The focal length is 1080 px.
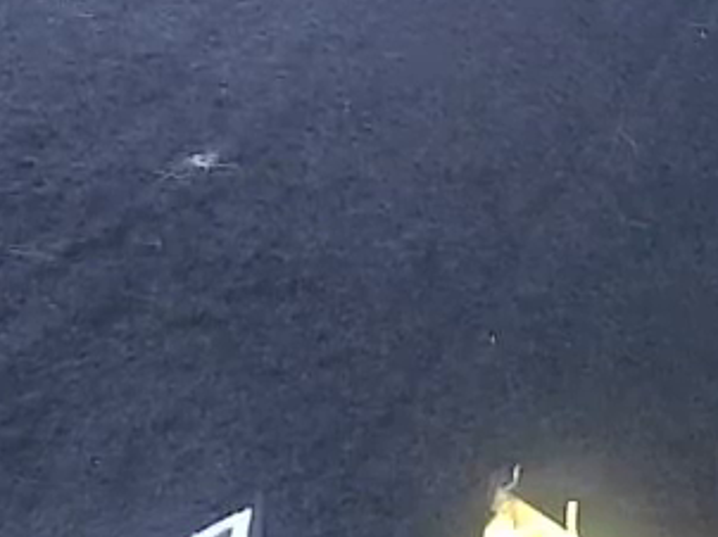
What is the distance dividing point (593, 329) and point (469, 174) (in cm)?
5.5

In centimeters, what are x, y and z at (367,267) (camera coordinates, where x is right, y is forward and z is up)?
(0.2, 26.2, 0.0)

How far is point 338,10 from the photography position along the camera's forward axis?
1.063 ft

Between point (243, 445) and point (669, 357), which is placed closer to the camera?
point (243, 445)

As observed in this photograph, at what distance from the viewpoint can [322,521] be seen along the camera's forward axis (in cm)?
21.4

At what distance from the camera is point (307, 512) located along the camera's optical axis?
0.705ft

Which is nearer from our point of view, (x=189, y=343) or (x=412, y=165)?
(x=189, y=343)

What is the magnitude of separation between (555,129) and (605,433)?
0.103 metres

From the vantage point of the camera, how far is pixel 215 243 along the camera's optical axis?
0.837 ft

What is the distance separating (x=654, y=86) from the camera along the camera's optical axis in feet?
1.109

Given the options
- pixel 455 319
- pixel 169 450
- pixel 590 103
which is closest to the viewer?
pixel 169 450

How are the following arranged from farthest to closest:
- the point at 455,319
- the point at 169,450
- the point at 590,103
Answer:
the point at 590,103 > the point at 455,319 > the point at 169,450

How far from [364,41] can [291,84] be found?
0.105 feet

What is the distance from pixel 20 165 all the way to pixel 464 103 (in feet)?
0.405

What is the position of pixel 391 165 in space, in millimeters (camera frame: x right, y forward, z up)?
(8, 287, 27)

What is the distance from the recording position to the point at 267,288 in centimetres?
25.0

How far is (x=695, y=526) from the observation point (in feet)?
0.773

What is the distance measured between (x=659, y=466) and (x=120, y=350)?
12.4cm

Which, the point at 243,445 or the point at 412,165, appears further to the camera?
the point at 412,165

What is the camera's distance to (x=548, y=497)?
9.08 inches

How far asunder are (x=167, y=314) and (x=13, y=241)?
0.124 ft

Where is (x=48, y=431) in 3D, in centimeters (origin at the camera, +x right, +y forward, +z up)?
(-6.1, 21.3, -3.2)

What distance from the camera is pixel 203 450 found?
21.9cm
